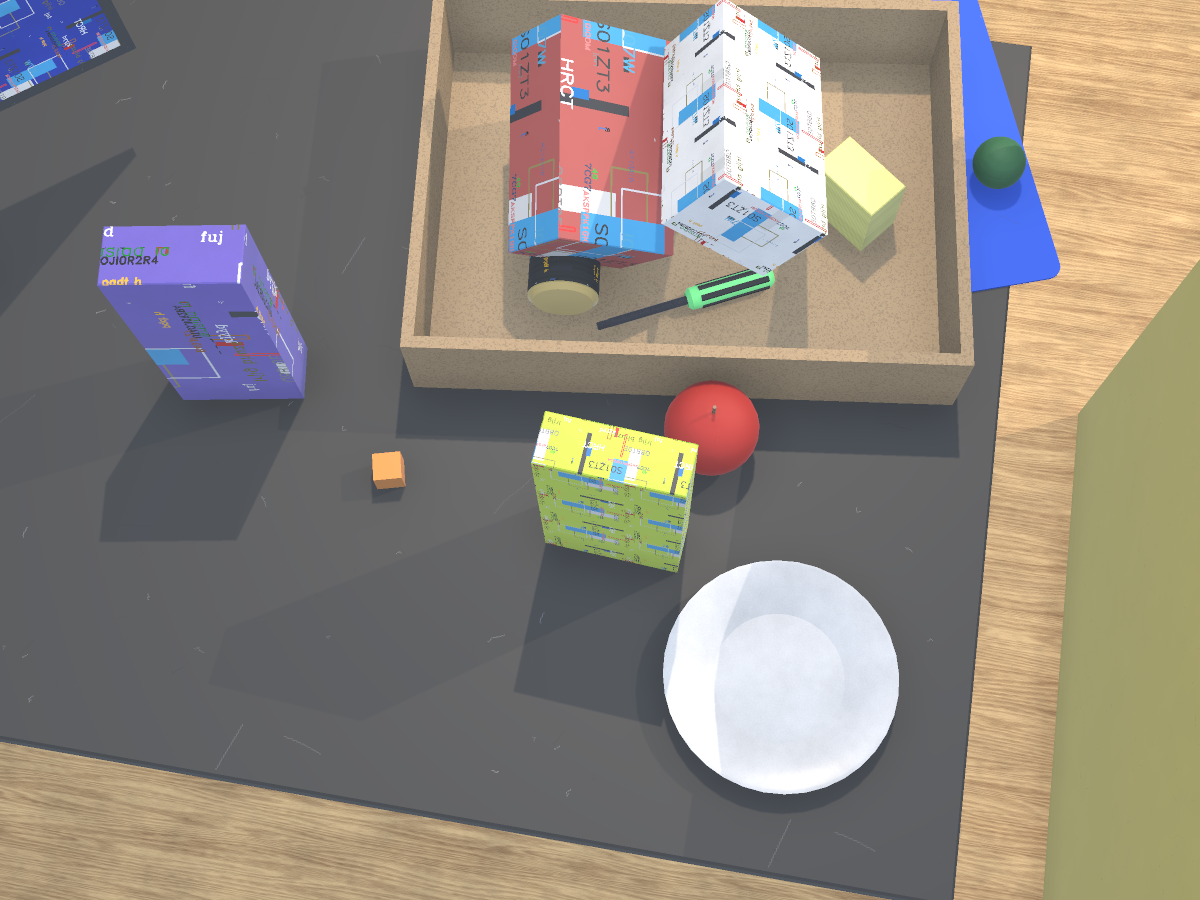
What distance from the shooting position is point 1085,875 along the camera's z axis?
1.570m

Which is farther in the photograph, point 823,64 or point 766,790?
point 823,64

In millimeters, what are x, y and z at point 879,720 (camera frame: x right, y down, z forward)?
(190, 184, 1027)

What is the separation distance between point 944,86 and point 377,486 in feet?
1.712

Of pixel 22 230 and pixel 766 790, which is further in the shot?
pixel 22 230

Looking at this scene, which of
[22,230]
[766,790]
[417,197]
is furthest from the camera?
[22,230]

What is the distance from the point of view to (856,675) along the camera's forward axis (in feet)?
3.429

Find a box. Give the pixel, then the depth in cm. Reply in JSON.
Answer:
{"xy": [587, 144], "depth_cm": 105.7}

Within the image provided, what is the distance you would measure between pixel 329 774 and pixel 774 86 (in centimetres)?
56.7

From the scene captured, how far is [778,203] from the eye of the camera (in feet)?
3.300

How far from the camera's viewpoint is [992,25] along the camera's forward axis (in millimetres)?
2115

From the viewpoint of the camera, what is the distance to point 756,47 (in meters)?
1.058

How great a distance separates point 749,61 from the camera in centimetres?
104.7

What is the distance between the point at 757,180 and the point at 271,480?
41.4cm

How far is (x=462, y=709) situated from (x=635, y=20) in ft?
1.779

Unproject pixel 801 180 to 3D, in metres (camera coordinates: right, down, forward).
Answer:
(0.138, -0.184, 1.032)

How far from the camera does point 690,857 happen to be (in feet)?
3.326

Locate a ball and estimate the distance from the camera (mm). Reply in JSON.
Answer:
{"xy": [999, 162], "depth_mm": 1143}

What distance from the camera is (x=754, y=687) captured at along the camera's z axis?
1.047 m
